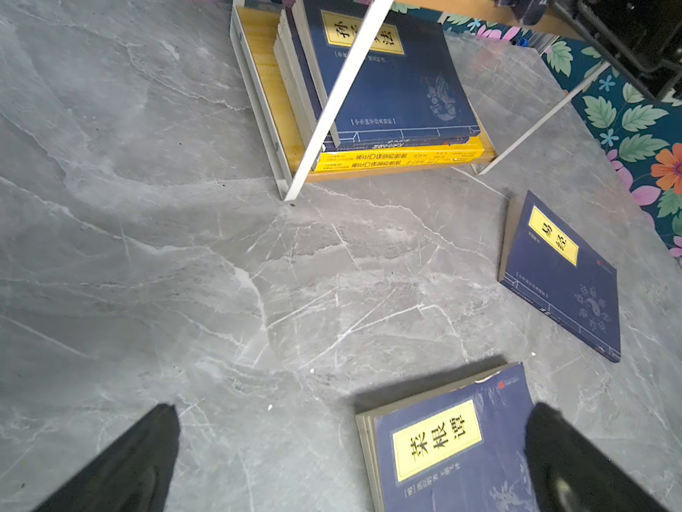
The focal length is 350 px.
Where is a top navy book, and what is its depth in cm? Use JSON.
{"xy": [404, 98], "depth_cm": 33.7}
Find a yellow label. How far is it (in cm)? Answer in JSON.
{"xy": [443, 435], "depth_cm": 29.3}
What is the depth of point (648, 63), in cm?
19.8
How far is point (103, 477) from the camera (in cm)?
6.9
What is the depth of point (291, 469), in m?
0.250
